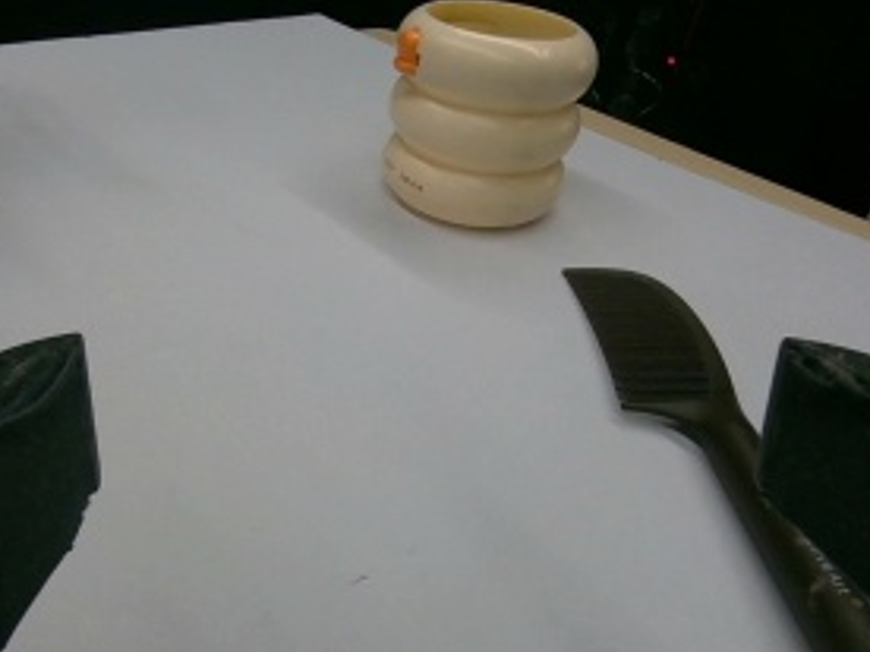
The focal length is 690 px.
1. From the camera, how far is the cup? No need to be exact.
31 cm
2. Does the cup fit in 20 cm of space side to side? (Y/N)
Y
